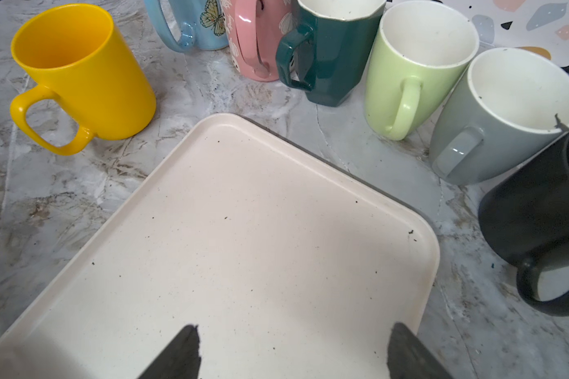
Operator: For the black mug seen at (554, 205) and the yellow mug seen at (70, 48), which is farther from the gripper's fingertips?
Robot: the yellow mug
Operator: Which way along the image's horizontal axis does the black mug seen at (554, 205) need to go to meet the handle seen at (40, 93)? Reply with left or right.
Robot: left
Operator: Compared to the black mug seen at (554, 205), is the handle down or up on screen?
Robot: up
